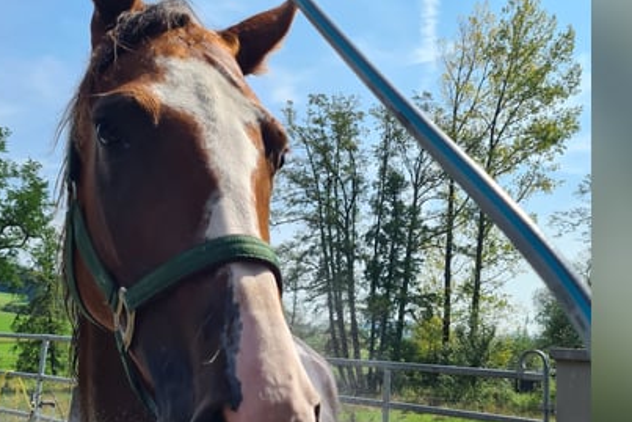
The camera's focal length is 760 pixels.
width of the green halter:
230 millimeters.
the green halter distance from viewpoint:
825 millimeters.
